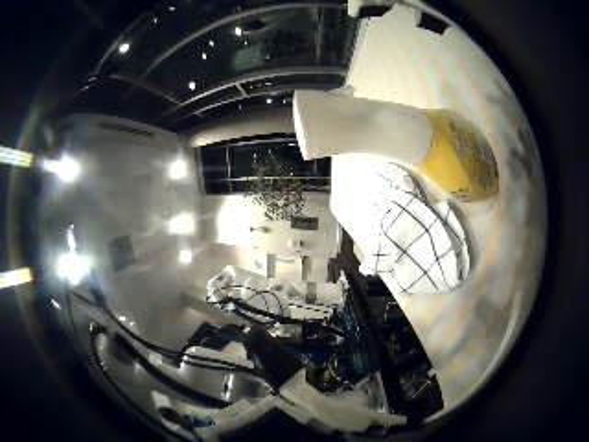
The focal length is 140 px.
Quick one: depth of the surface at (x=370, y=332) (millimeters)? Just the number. 283
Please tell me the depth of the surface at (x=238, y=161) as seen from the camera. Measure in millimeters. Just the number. 3513
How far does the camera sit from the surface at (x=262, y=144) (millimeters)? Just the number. 3396
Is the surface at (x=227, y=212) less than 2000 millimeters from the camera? no
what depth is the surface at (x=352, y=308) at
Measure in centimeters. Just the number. 42.6
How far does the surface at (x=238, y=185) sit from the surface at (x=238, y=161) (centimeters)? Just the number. 67.1
